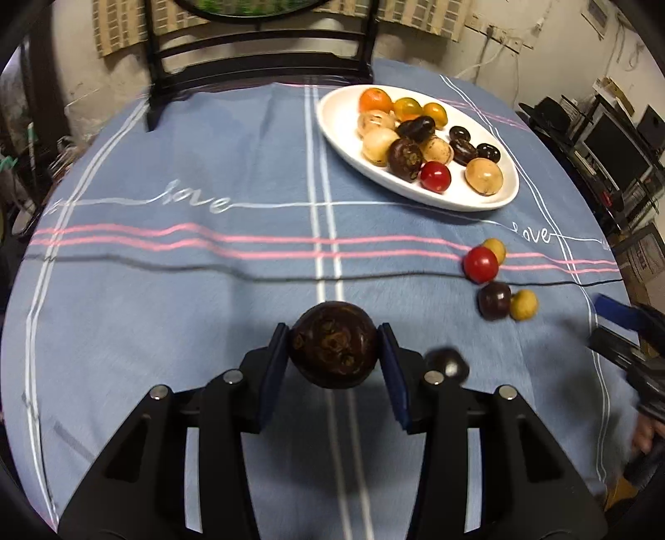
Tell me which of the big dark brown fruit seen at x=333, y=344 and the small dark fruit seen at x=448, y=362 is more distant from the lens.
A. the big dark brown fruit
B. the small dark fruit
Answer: B
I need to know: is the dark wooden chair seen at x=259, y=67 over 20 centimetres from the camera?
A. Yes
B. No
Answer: A
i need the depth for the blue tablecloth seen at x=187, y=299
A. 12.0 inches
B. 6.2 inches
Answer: B
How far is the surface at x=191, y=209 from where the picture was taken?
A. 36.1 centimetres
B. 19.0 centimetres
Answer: B
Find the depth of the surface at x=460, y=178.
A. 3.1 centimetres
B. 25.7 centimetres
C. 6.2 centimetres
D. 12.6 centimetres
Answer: B
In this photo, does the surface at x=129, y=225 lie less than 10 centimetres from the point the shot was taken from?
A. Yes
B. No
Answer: B
